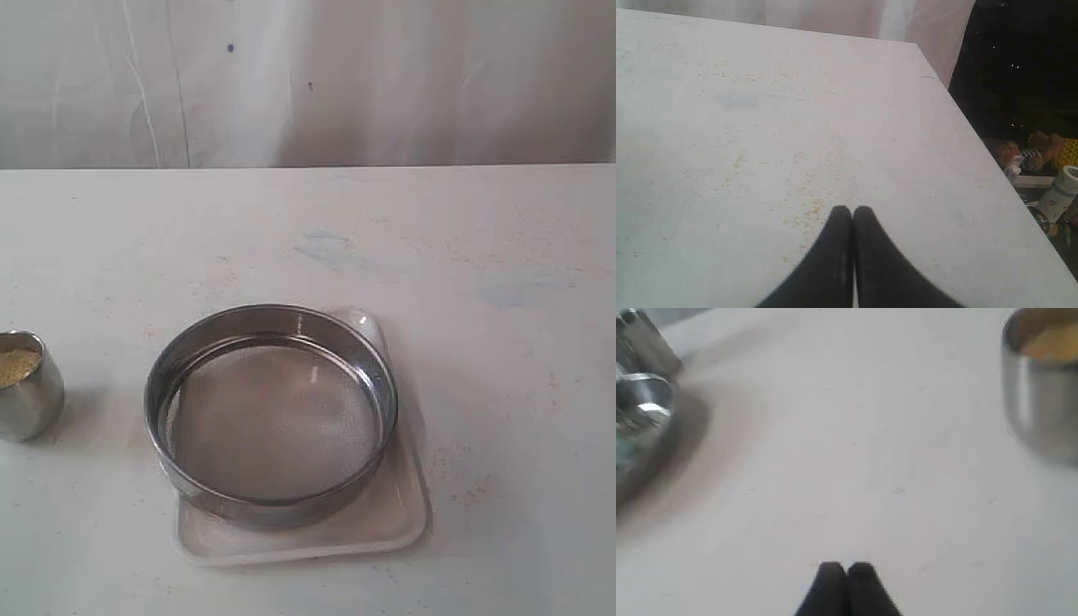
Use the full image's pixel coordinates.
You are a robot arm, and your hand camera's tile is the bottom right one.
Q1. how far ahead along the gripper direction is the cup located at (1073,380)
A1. 13.9 cm.

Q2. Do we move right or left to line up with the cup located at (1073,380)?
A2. Right.

